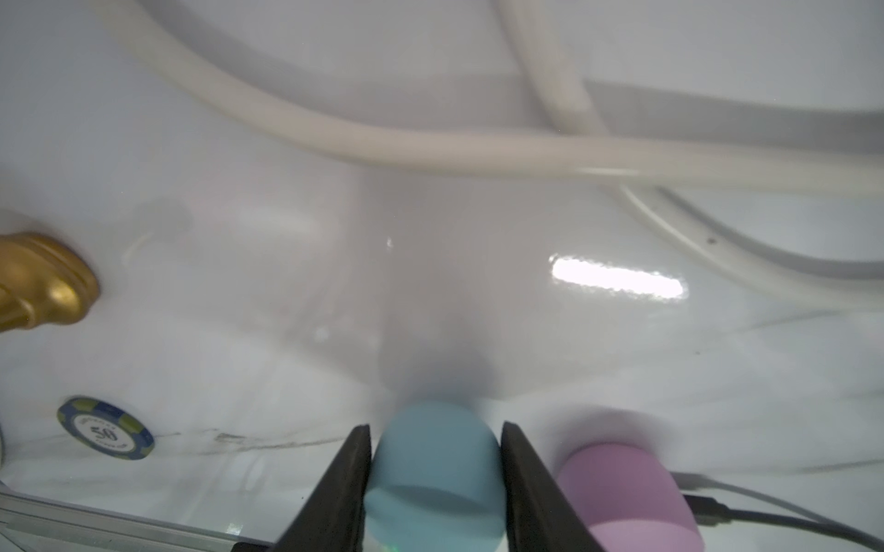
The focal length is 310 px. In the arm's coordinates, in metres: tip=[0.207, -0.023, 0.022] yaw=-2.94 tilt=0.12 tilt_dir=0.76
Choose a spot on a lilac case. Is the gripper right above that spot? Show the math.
Lilac case: pixel (622, 496)
Going straight down, the gripper lands at: (442, 400)
Error right in the picture ≈ 0.056 m
Error up in the picture ≈ -0.010 m
Picture right, in the arm's axes = (cos(yaw), sin(yaw)) = (cos(-2.94), sin(-2.94)) = (-0.980, -0.200)
Picture up, in the arm's axes = (-sin(yaw), cos(yaw)) = (0.200, -0.980)
Move = error right * picture right + error up * picture up = 0.056 * (-0.980, -0.200) + (-0.010) * (0.200, -0.980) = (-0.057, -0.001) m
Target = tip + move = (0.207, -0.023) + (-0.057, -0.001) = (0.150, -0.024) m
Length of the move = sqrt((-0.057)^2 + (-0.001)^2) = 0.057 m
Lined up (within 0.02 m)? 0.057 >= 0.02, so no
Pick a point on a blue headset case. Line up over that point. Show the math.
Blue headset case: pixel (433, 478)
Going straight down, the gripper lands at: (442, 400)
Error right in the picture ≈ 0.001 m
Error up in the picture ≈ 0.013 m (as if seen from straight overhead; perspective puts the point's pixel below the landing spot)
Picture right, in the arm's axes = (cos(yaw), sin(yaw)) = (cos(-2.94), sin(-2.94)) = (-0.980, -0.200)
Picture up, in the arm's axes = (-sin(yaw), cos(yaw)) = (0.200, -0.980)
Move = error right * picture right + error up * picture up = 0.001 * (-0.980, -0.200) + 0.013 * (0.200, -0.980) = (0.002, -0.013) m
Target = tip + move = (0.207, -0.023) + (0.002, -0.013) = (0.209, -0.036) m
Length of the move = sqrt(0.002^2 + (-0.013)^2) = 0.013 m
Already lined up (within 0.02 m)? 0.013 < 0.02, so yes
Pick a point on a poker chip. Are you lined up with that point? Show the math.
Poker chip: pixel (106, 427)
Going straight down, the gripper lands at: (442, 400)
Error right in the picture ≈ -0.155 m
Error up in the picture ≈ -0.039 m
Picture right, in the arm's axes = (cos(yaw), sin(yaw)) = (cos(-2.94), sin(-2.94)) = (-0.980, -0.200)
Picture up, in the arm's axes = (-sin(yaw), cos(yaw)) = (0.200, -0.980)
Move = error right * picture right + error up * picture up = -0.155 * (-0.980, -0.200) + (-0.039) * (0.200, -0.980) = (0.144, 0.069) m
Target = tip + move = (0.207, -0.023) + (0.144, 0.069) = (0.351, 0.046) m
Length of the move = sqrt(0.144^2 + 0.069^2) = 0.160 m
Lined up (within 0.02 m)? 0.160 >= 0.02, so no
